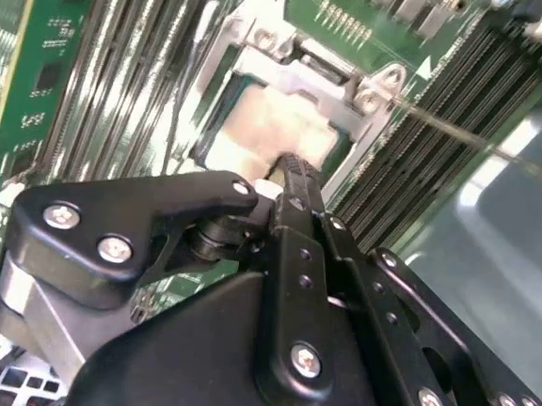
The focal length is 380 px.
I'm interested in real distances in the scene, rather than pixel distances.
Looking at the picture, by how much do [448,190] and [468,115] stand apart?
3.7 cm

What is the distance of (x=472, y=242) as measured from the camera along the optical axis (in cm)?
16.2

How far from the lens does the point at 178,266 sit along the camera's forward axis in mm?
100

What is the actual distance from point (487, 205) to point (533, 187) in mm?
19

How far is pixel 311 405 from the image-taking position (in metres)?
0.058

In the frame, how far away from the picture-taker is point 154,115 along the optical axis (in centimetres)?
14.4

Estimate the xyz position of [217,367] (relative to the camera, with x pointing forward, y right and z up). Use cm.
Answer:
(6.1, -0.9, -2.7)

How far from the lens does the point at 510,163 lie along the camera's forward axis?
165 mm

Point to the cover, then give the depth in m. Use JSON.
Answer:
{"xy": [250, 47], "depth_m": 0.130}

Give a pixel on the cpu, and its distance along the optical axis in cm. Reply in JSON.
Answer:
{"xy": [270, 128], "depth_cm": 14.5}

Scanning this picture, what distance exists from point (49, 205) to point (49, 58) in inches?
2.65

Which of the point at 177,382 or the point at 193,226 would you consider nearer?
the point at 177,382

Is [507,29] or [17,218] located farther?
[507,29]

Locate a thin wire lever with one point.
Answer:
(457, 132)

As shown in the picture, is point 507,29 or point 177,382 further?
point 507,29

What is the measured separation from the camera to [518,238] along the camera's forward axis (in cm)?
14.7

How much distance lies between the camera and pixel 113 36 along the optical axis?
0.127 metres

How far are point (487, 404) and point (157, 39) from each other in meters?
0.141

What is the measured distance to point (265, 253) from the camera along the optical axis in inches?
3.85

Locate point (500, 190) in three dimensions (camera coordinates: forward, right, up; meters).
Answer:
(0.164, 0.101, 0.006)
